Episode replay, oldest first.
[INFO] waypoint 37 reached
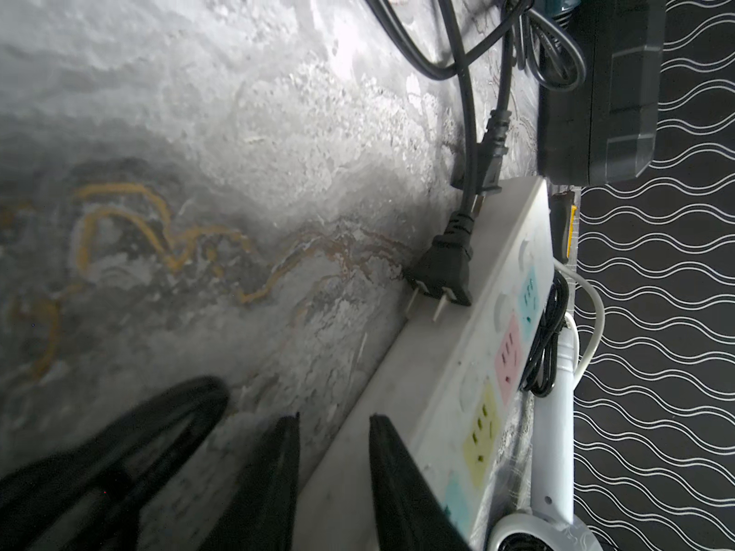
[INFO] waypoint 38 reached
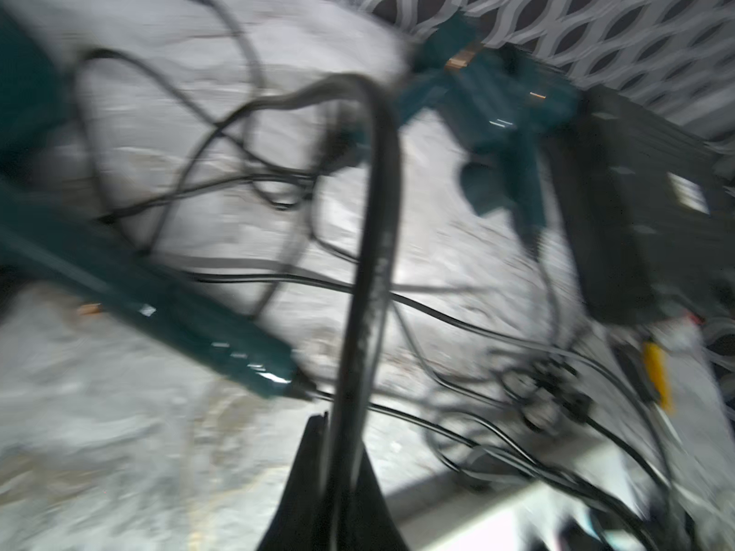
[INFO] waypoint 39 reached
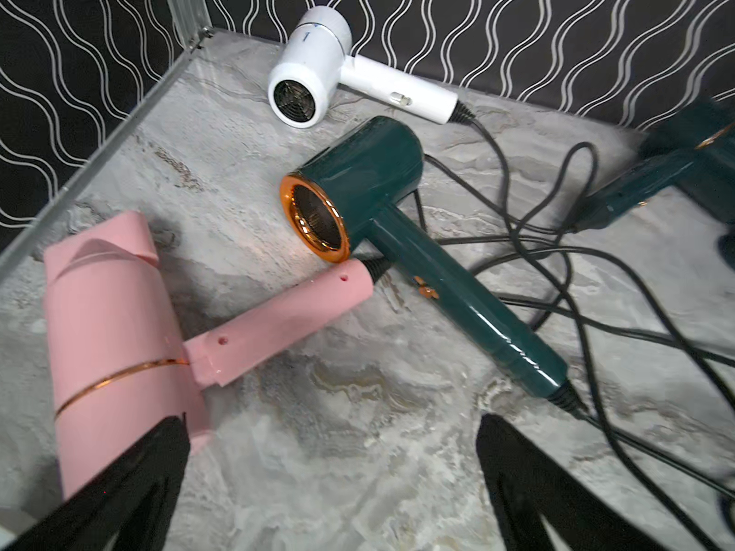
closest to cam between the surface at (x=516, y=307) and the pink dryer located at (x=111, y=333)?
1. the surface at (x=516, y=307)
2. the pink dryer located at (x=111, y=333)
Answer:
2
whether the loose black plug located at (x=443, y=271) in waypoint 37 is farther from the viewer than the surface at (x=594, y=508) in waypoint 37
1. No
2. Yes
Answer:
1
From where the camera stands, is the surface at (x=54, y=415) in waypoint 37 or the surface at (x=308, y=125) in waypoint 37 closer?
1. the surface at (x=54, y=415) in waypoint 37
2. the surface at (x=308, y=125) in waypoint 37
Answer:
1
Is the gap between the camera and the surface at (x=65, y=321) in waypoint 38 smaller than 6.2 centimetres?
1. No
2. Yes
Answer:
1
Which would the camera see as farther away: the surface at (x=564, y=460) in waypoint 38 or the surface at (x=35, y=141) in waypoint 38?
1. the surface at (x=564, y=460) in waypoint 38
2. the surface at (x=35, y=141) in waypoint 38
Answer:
1
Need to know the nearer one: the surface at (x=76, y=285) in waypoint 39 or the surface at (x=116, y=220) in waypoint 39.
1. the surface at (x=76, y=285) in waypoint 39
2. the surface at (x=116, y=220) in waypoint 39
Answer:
1
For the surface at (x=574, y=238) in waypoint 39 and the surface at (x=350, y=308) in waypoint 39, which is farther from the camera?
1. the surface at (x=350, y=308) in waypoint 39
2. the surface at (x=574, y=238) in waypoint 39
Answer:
2
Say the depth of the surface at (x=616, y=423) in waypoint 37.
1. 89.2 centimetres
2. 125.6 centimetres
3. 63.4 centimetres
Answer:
3
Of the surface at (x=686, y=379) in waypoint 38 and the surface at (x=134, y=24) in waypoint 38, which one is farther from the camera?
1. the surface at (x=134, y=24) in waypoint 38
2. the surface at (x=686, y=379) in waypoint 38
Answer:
2
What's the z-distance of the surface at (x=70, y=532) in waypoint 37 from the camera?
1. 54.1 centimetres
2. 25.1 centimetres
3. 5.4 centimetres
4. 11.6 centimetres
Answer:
3
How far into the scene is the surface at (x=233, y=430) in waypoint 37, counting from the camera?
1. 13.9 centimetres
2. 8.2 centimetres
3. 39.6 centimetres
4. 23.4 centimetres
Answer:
2
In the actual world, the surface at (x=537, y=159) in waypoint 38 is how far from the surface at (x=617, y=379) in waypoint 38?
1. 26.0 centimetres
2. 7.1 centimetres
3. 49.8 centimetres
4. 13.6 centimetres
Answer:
1
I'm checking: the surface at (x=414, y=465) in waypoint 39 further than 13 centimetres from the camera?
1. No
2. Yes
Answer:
2
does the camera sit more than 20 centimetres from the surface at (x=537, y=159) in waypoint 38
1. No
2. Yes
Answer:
2
